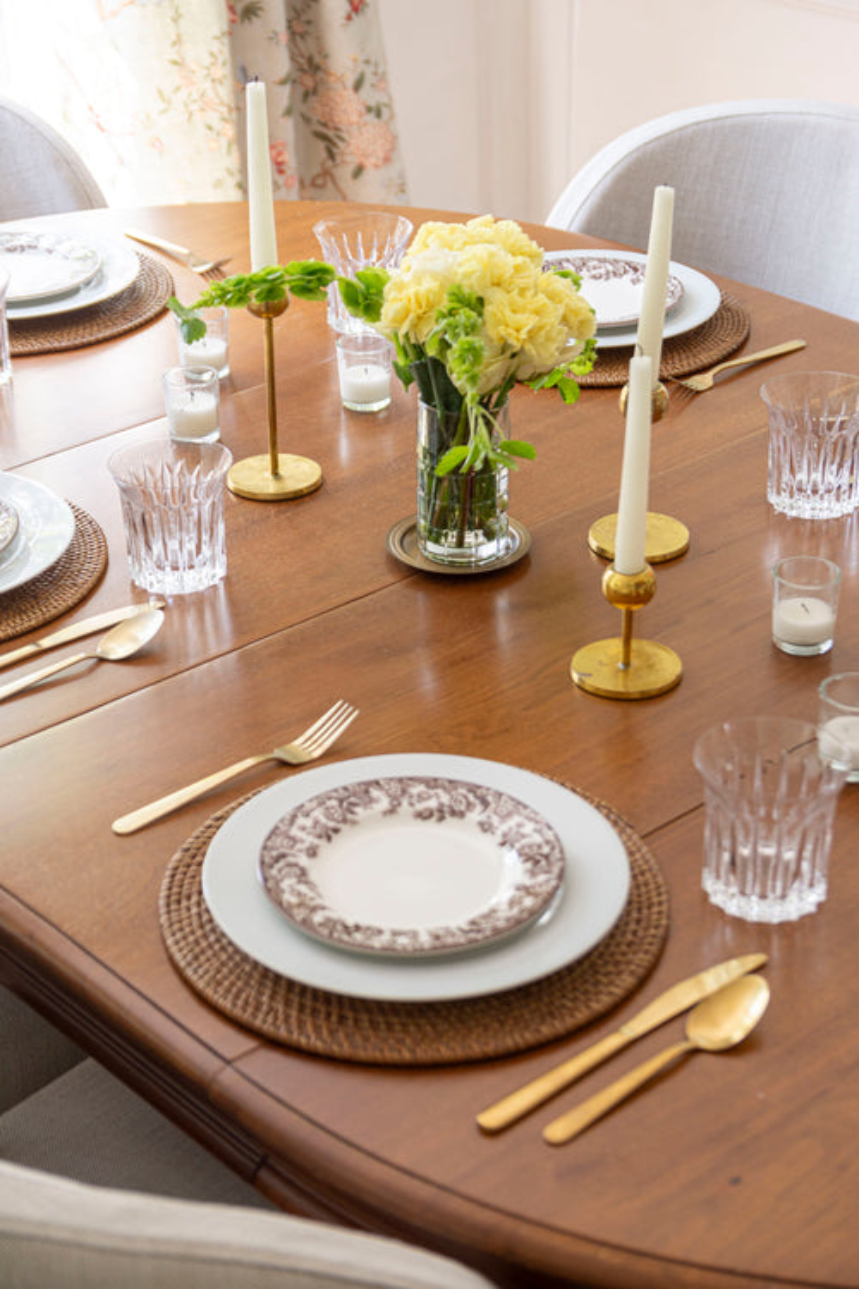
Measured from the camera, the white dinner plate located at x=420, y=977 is 147 cm away.
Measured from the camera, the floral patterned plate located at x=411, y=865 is 157 cm away.
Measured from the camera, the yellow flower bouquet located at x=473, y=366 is 176 cm away.
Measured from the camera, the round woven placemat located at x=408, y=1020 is 146 cm away.
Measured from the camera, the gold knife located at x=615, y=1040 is 144 cm away.
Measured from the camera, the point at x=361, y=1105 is 141 cm away.
